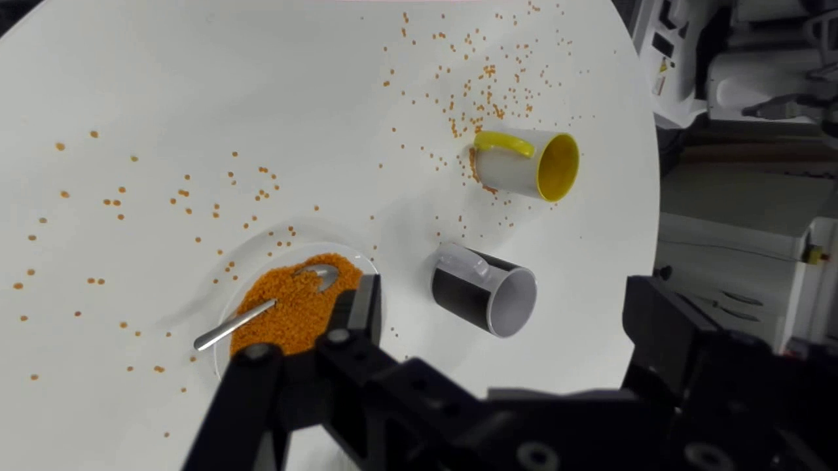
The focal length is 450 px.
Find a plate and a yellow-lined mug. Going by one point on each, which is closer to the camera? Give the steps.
Plate: pixel (298, 256), depth ≈ 43.1 cm
Yellow-lined mug: pixel (528, 159), depth ≈ 50.2 cm
Compare the depths: 43.1 < 50.2
Closer to the camera: plate
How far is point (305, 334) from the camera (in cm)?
45.5
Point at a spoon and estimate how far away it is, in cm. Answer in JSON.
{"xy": [327, 272], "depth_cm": 45.4}
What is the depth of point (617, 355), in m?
0.994
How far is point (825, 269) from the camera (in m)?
2.100
